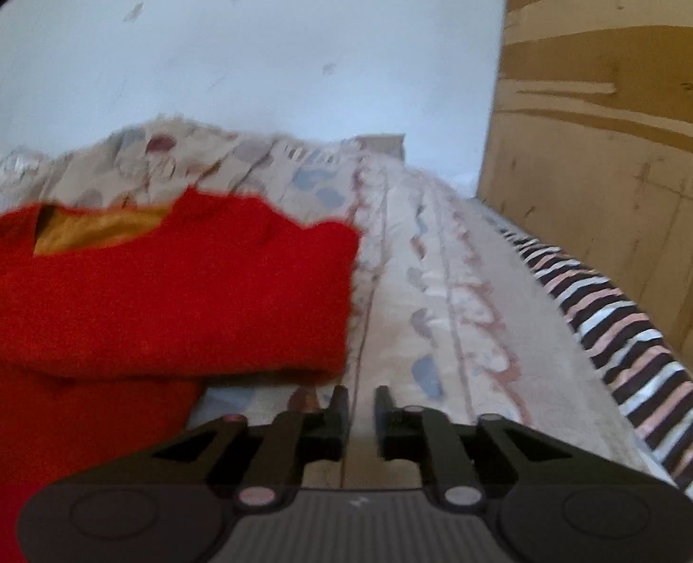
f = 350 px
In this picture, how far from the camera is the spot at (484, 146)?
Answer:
From the viewpoint of this photo, the spot at (484, 146) is 119.8 cm away.
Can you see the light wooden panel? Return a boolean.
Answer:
True
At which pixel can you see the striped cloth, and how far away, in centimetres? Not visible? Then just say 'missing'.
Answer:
(641, 355), 25.7 cm
